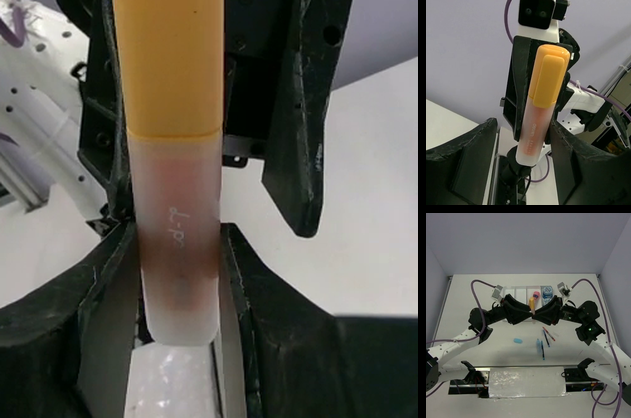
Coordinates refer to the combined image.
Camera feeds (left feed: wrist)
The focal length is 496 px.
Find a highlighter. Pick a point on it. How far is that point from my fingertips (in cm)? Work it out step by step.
Where the fingertips would meet: pixel (179, 232), depth ~ 14.9 cm
Highlighter: pixel (168, 135), depth ~ 11.8 cm
Ahead = object depth - fingertip depth = 11.8 - 14.9 = -3.1 cm
Right of the fingertips ~ -0.1 cm
Down from the fingertips ~ -2.7 cm
Total distance = sqrt(ahead**2 + right**2 + down**2) = sqrt((-3.1)**2 + (-0.1)**2 + (-2.7)**2) = 4.1 cm
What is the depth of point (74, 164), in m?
0.52
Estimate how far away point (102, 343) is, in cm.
8.6
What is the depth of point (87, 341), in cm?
7.5
